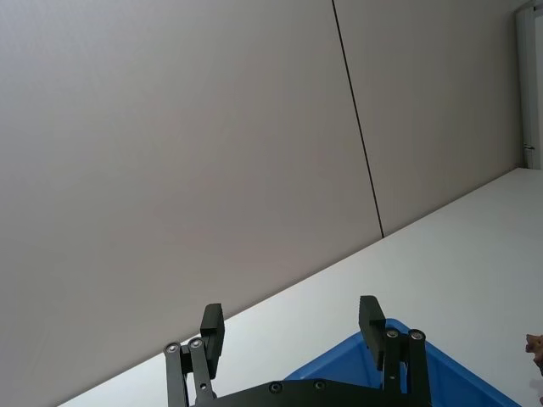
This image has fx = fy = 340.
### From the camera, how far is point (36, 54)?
Estimated at 40.4 cm.

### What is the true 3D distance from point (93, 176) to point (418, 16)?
Somewhere around 61.7 cm.

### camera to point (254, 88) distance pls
The camera is 51.4 cm from point (254, 88).

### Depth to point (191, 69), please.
The camera is 47.5 cm from point (191, 69).

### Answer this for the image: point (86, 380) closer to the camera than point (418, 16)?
Yes.

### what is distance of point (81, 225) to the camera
44.7 cm from the camera.

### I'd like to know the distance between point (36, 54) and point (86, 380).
The distance is about 44.9 cm.

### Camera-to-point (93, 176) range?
Point (93, 176) sits about 44.7 cm away.

